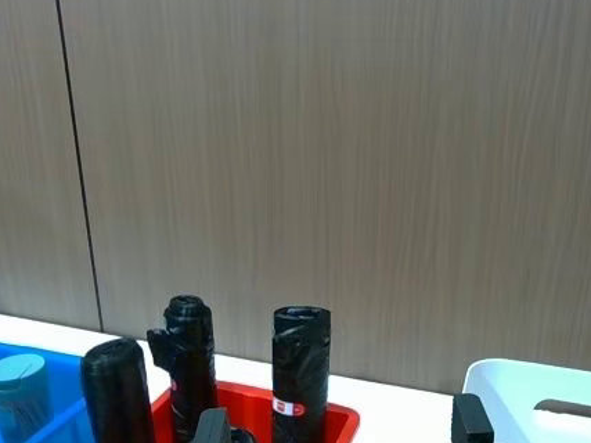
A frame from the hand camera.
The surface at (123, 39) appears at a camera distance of 62.6 centimetres.
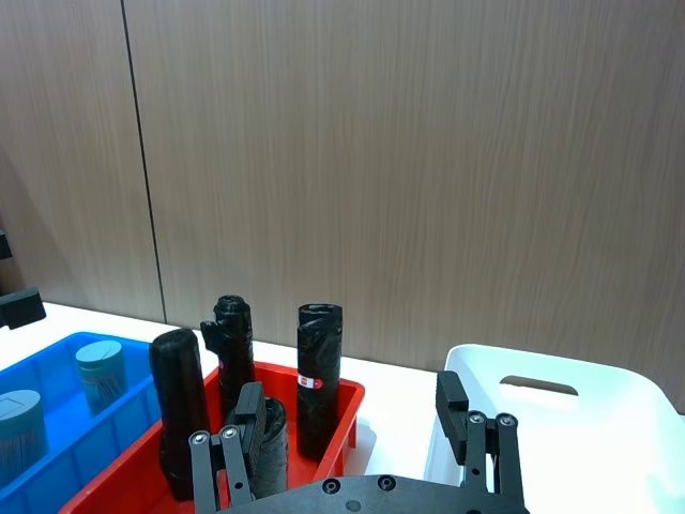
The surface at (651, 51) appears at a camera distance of 42.7 centimetres.
